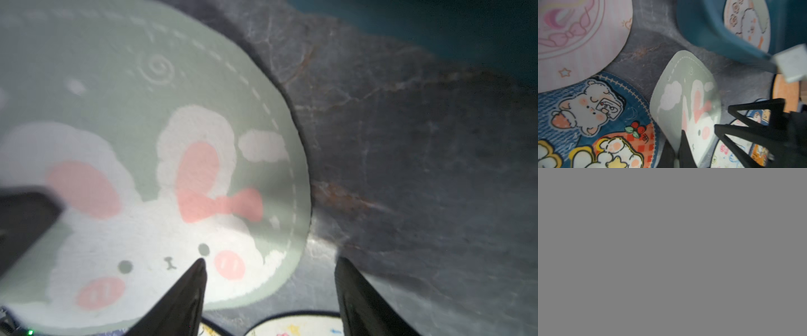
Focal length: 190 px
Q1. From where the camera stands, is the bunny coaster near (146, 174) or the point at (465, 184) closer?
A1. The point at (465, 184) is nearer.

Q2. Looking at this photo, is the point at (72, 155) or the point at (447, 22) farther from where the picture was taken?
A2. The point at (72, 155), I'd say.

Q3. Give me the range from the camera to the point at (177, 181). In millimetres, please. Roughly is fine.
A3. About 102 mm.

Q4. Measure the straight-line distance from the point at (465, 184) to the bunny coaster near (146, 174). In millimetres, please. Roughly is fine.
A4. The distance is about 143 mm.

